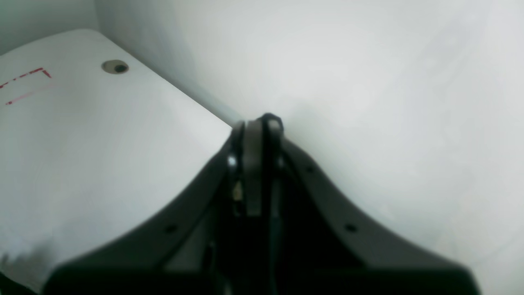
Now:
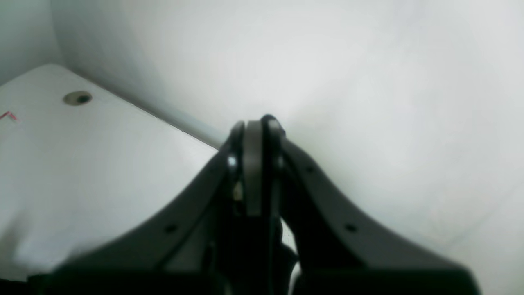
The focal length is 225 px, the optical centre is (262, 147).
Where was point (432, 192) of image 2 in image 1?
[460, 210]
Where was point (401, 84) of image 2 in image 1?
[452, 94]
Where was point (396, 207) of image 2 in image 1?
[418, 220]
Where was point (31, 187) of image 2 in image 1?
[64, 146]
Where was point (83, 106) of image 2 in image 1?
[119, 76]
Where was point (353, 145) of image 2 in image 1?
[387, 151]
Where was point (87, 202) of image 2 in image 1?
[117, 169]
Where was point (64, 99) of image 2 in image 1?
[101, 66]
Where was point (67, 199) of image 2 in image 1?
[97, 164]
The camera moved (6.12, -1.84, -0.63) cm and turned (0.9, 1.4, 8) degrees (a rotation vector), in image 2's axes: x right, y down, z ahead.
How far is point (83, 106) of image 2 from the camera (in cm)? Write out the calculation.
Match in image 1: (119, 76)
Lens distortion: small
With the camera's turn undone = (119, 76) rotated by (-0.9, -1.4, -8) degrees = (103, 100)
Parallax in x = 103 - 83 = 20 px
Pixels from centre = 103 - 262 = -159 px
Depth = (focal length * move right - pixels from centre * move ahead) / parallax = (225 * 6.12 - (-159) * (-0.63)) / 20 = (1377 - 100.17) / 20 = 1276.83 / 20 = 63.8 cm
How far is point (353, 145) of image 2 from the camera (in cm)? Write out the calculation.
Match in image 1: (387, 151)
Lens distortion: small
With the camera's turn undone = (387, 151) rotated by (-0.9, -1.4, -8) degrees = (379, 138)
Parallax in x = 379 - 353 = 26 px
Pixels from centre = 379 - 262 = 117 px
Depth = (focal length * move right - pixels from centre * move ahead) / parallax = (225 * 6.12 - 117 * (-0.63)) / 26 = (1377 - (-73.71)) / 26 = 1450.71 / 26 = 55.8 cm
